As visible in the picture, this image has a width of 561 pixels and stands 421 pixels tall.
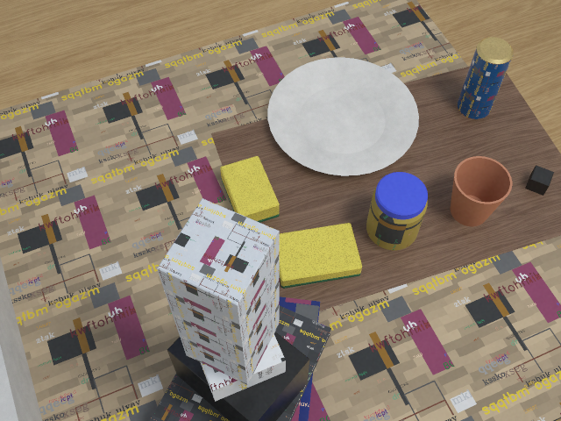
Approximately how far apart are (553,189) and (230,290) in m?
0.678

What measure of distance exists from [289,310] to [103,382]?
0.255m

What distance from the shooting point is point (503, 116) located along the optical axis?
1.101m

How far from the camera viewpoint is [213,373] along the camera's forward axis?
69.9 cm

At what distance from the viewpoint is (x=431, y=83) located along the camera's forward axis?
3.727 ft

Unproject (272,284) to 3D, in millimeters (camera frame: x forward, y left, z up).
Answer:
(612, 7, -66)

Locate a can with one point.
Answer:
(485, 77)

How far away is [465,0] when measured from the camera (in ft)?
8.180

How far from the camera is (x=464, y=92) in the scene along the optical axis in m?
1.068

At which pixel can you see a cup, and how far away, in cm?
(479, 186), 100.0 cm

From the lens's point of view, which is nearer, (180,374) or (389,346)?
(180,374)

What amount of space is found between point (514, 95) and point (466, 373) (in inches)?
19.16

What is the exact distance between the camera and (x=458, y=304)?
0.932 metres

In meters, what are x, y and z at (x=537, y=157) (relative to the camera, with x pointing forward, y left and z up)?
(1.059, -0.397, 0.082)

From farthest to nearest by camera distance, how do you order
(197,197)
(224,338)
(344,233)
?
(197,197), (344,233), (224,338)

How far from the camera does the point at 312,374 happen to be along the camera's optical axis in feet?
2.794

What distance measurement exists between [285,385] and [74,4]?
6.932 ft

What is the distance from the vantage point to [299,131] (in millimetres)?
1077
